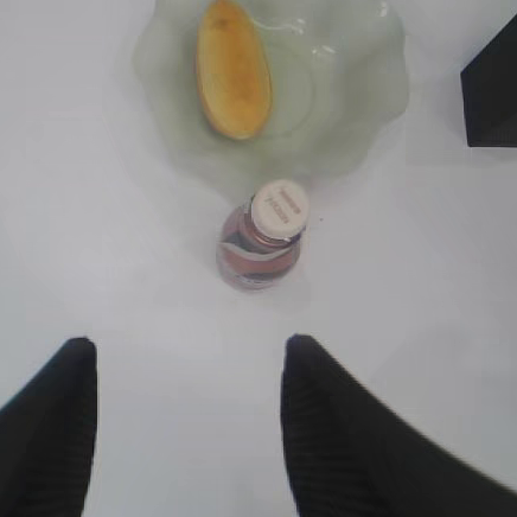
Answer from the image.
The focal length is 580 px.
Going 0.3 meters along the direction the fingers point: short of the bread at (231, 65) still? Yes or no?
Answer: Yes.
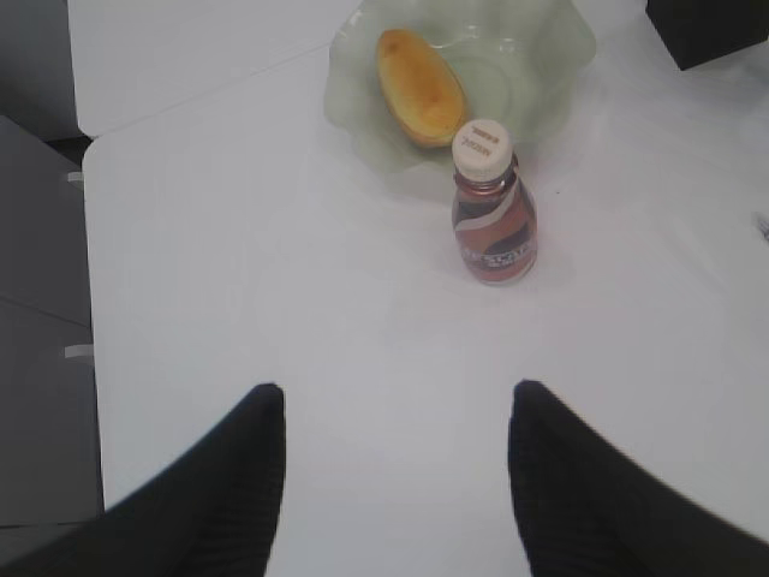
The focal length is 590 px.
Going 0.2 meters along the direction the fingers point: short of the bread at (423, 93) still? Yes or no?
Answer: Yes.
